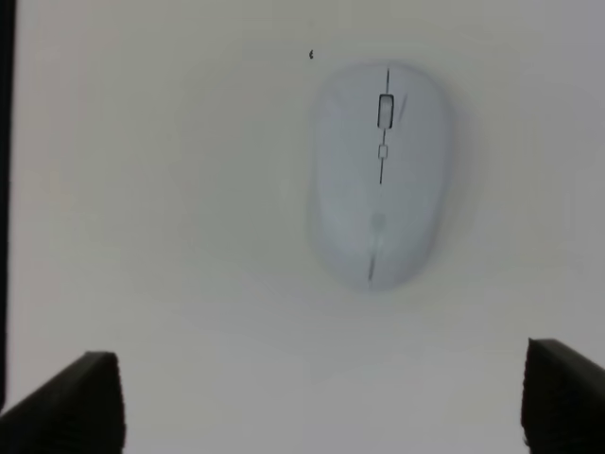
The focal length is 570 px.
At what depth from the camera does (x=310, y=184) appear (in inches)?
10.99

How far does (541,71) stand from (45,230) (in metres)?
0.25

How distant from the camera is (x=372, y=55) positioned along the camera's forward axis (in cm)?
27.6

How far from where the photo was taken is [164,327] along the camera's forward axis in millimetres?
285

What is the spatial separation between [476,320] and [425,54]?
130mm

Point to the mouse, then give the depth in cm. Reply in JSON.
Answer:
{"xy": [378, 170], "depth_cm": 27.6}

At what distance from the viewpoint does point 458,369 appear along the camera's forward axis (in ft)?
0.92

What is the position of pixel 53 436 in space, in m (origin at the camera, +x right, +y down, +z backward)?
(-0.037, 0.031, -0.086)

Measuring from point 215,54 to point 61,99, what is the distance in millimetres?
77

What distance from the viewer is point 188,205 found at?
0.28 meters

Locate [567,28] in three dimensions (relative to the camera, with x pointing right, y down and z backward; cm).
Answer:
(12.4, -9.4, -27.4)

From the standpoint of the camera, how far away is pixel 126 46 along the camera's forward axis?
0.919 ft

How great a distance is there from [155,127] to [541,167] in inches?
7.32

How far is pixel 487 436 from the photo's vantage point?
11.11 inches

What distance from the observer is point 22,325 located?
28.6cm
